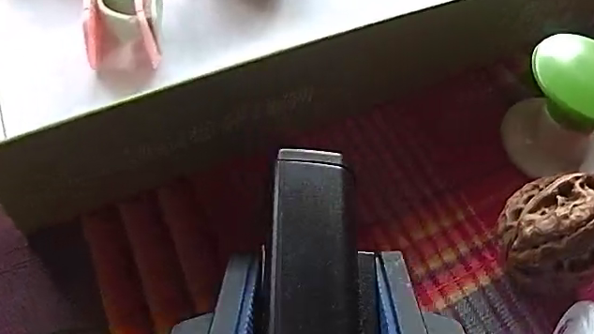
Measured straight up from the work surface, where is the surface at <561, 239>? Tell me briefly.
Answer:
It's 2.3 cm up.
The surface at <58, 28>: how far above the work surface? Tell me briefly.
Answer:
It's 0.0 cm up.
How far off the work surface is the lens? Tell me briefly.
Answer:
It's 12.5 cm up.
